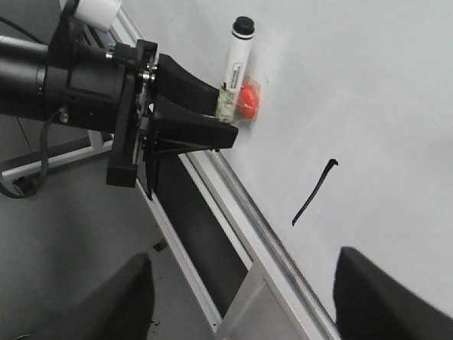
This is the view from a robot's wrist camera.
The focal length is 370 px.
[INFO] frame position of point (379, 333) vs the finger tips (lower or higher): Lower
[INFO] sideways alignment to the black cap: Left: 0.1 cm
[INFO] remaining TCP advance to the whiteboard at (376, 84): 10.2 cm
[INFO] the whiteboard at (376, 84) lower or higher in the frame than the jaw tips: Higher
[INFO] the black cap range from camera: 24.5 cm
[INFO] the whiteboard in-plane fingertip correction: Right: 6.8 cm / up: 4.6 cm
